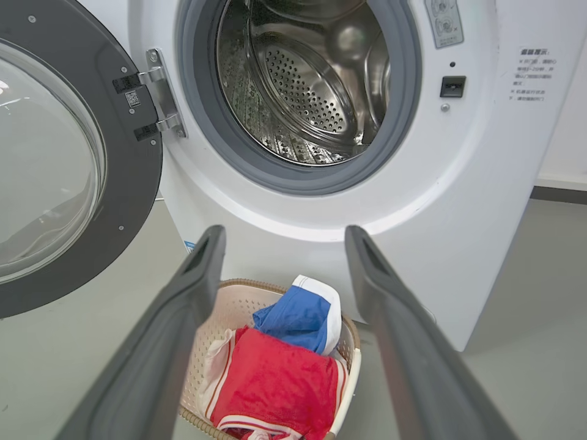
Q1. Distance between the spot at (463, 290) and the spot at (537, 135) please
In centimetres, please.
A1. 24.5 centimetres

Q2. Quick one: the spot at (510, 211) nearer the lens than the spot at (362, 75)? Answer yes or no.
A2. yes

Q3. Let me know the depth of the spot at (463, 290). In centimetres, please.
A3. 46.0 centimetres

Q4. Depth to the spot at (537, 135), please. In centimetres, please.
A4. 30.3 centimetres

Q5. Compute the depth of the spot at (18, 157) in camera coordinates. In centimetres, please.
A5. 35.4 centimetres

